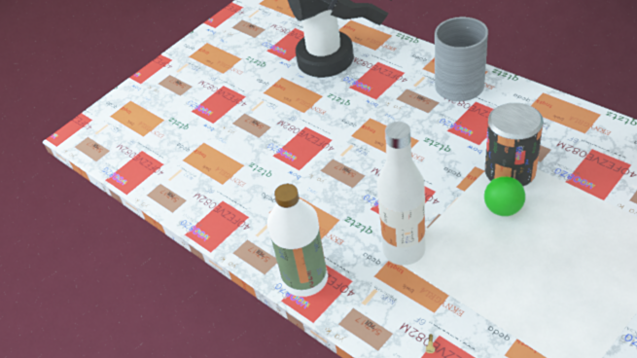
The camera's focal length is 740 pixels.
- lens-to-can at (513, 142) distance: 1042mm
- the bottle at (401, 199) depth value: 942mm
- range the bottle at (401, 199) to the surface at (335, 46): 469mm
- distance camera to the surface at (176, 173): 1219mm
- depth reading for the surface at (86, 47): 2728mm
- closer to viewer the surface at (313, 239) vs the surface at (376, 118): the surface at (313, 239)
